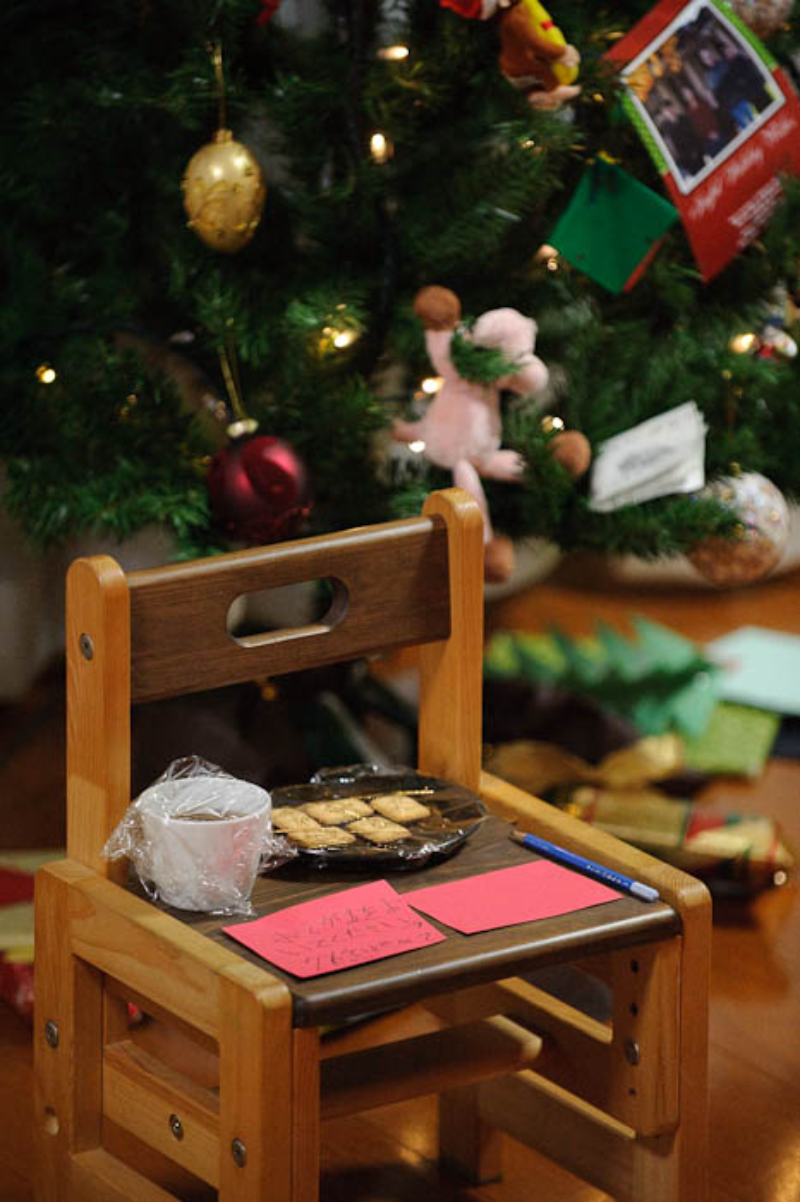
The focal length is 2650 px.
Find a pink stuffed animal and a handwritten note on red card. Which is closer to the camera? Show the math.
Pink stuffed animal: at (474, 406), depth ≈ 216.5 cm
Handwritten note on red card: at (337, 931), depth ≈ 158.2 cm
Compare the depths: 158.2 < 216.5
Answer: handwritten note on red card
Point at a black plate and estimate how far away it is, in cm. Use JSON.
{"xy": [421, 833], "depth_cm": 168.6}
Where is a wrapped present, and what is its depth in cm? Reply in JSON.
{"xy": [690, 835], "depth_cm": 235.6}
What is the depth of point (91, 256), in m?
2.33
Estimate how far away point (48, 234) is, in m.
2.32
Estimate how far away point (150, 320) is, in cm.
232.8
